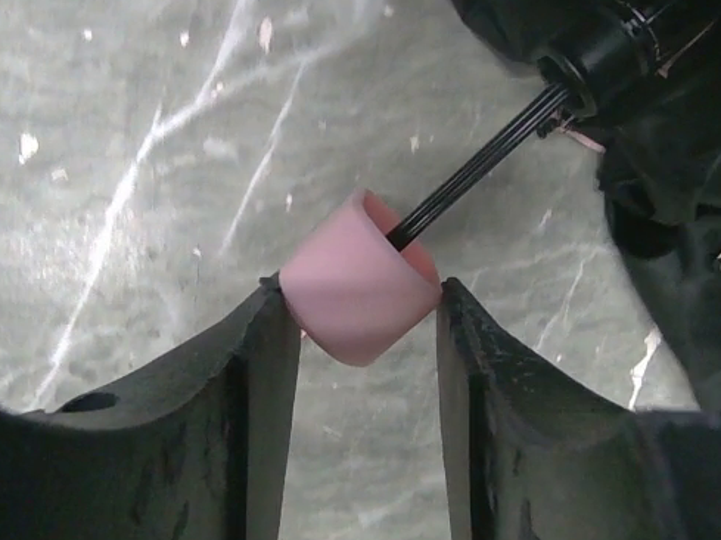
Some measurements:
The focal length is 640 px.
Q1. Counting pixel columns from the left edge, does the thin black shaft sit in a higher-numbered column than the round pink handle?
A: no B: yes
A1. B

Q2. With x increasing toward the image's left edge, which of the thin black shaft or the round pink handle has the larger x?
A: the round pink handle B: the thin black shaft
A2. A

